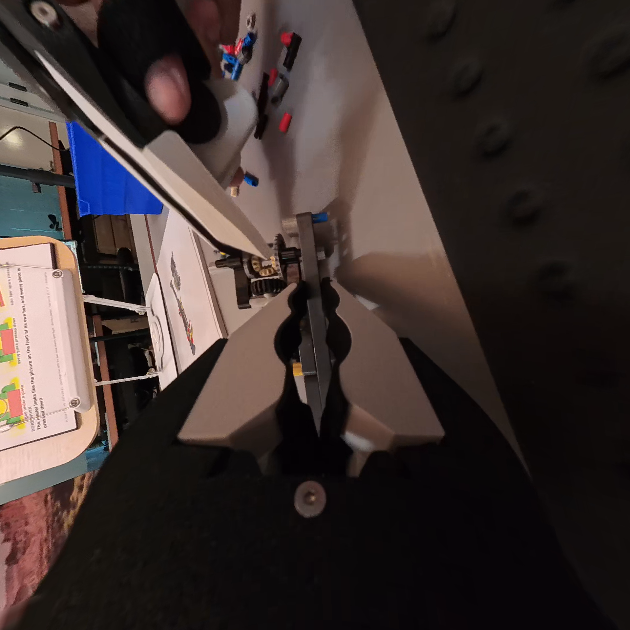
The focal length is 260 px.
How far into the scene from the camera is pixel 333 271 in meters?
0.15

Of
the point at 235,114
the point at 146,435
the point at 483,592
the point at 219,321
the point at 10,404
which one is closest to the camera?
the point at 483,592

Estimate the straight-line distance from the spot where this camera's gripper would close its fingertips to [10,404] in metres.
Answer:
0.48

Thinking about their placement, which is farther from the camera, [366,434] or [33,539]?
[33,539]

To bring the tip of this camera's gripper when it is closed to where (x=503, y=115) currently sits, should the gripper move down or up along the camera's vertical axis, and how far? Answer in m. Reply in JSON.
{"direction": "up", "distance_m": 0.040}

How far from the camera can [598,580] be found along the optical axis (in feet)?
0.23

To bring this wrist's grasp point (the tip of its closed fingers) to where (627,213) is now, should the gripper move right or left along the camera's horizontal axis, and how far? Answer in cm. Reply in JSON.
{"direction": "right", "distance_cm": 6.9}

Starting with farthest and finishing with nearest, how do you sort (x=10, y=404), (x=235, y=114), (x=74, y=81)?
(x=10, y=404) > (x=235, y=114) > (x=74, y=81)

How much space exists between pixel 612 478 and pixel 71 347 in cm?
52.3

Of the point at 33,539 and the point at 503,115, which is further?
the point at 33,539

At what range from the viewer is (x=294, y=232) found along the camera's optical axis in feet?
0.47

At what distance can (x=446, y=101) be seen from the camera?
0.08 meters

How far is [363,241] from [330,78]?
0.09m

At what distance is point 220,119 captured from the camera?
0.12m

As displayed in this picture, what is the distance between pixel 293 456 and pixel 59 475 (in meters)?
3.67

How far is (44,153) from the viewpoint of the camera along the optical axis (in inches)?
134.15

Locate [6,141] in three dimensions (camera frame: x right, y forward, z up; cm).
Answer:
(-374.4, 320.7, 210.4)

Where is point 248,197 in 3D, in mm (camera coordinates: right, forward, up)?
(-55, 220, 98)

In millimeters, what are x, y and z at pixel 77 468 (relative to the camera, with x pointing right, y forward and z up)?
(-2066, 2303, -1340)

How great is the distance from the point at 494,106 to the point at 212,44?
0.14m

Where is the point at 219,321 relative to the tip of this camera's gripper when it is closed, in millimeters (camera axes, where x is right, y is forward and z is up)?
(-104, 133, -22)

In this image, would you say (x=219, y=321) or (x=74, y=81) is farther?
(x=219, y=321)

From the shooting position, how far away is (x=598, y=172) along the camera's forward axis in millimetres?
61

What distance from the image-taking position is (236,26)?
14.2cm

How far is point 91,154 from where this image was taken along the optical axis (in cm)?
30.9

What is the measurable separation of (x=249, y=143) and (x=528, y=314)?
0.22 meters

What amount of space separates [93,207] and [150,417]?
1.452ft
